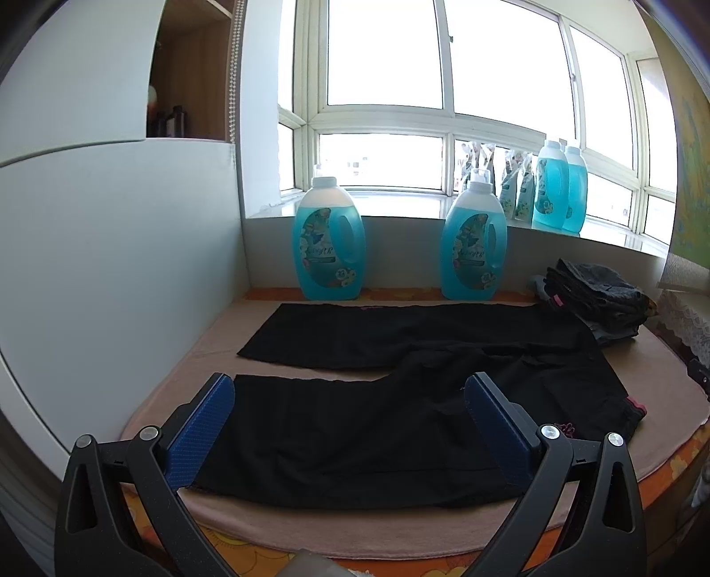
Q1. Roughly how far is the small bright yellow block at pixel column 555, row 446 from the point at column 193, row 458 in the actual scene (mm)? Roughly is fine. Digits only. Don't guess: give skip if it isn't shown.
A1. skip

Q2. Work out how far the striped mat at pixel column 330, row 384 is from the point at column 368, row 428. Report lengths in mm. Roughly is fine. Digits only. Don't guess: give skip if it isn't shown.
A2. skip

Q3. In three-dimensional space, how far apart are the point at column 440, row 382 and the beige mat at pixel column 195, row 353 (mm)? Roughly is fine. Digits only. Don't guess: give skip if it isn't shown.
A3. 403

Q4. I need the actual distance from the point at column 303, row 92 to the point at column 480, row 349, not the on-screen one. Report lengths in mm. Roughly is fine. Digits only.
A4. 1327

